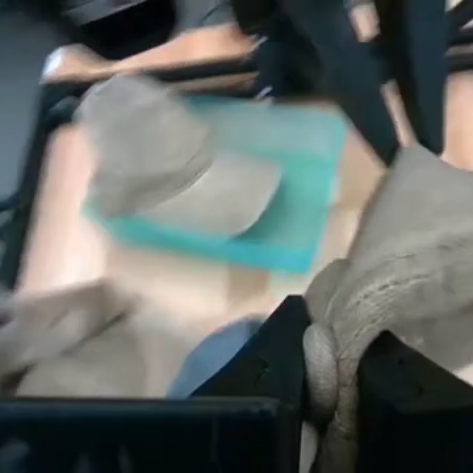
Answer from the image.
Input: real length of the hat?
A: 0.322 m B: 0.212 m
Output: B
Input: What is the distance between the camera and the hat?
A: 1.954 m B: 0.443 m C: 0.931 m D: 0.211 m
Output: B
